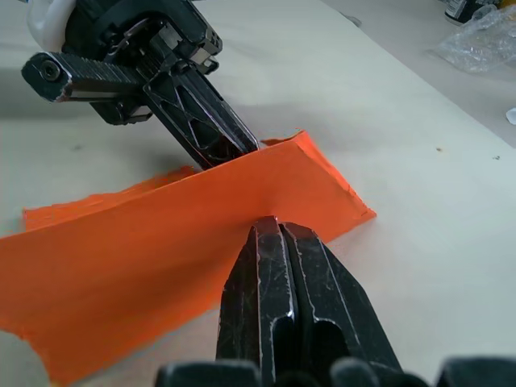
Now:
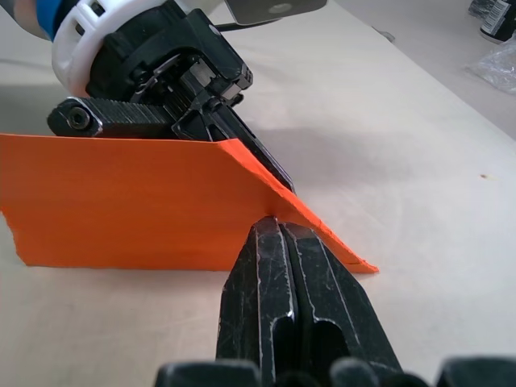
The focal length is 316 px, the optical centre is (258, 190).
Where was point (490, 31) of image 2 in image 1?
[454, 14]
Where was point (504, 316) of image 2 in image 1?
[451, 274]
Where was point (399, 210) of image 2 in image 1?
[358, 182]
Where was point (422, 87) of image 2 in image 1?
[386, 69]
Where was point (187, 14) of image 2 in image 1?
out of view
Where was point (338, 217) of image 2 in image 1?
hidden
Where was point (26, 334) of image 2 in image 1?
out of view
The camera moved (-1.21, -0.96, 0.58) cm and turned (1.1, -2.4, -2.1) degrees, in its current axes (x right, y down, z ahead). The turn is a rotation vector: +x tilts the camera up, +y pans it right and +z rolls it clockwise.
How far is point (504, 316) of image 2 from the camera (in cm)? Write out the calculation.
Same point in image 1: (451, 274)
Lens distortion: small
With the camera's turn undone = (451, 274) rotated by (-1.1, 2.4, 2.1) degrees = (467, 290)
Parallax in x = 467 − 504 = -37 px
Pixels from centre = 467 − 258 = 209 px
Depth = (focal length × move right − pixels from centre × move ahead) ÷ parallax = (316 × (-1.21) − 209 × 0.58) ÷ (-37) = (-382.36 − 121.22) ÷ (-37) = -503.58 ÷ (-37) = 13.6 cm
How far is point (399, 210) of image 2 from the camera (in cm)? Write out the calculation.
Same point in image 1: (358, 182)
Lens distortion: small
With the camera's turn undone = (358, 182) rotated by (-1.1, 2.4, 2.1) degrees = (373, 192)
Parallax in x = 373 − 399 = -26 px
Pixels from centre = 373 − 258 = 115 px
Depth = (focal length × move right − pixels from centre × move ahead) ÷ parallax = (316 × (-1.21) − 115 × 0.58) ÷ (-26) = (-382.36 − 66.7) ÷ (-26) = -449.06 ÷ (-26) = 17.3 cm
